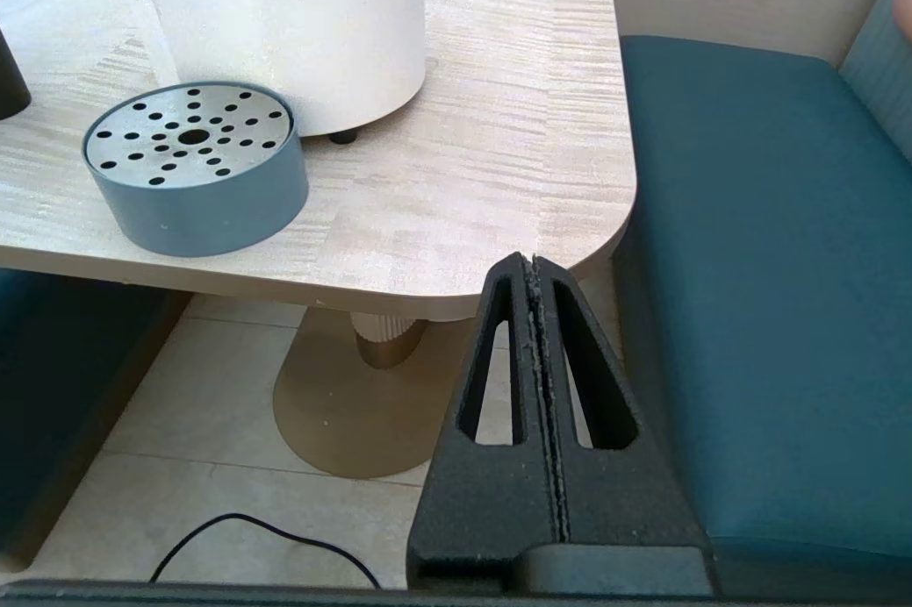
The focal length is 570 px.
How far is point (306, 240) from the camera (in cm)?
34.9
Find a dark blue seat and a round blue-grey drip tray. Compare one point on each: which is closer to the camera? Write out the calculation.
Dark blue seat: pixel (829, 326), depth ≈ 72.8 cm
Round blue-grey drip tray: pixel (194, 146), depth ≈ 33.5 cm
Compare the depths: 33.5 < 72.8
Answer: round blue-grey drip tray
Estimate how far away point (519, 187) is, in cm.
39.6
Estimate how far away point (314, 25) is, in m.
0.355
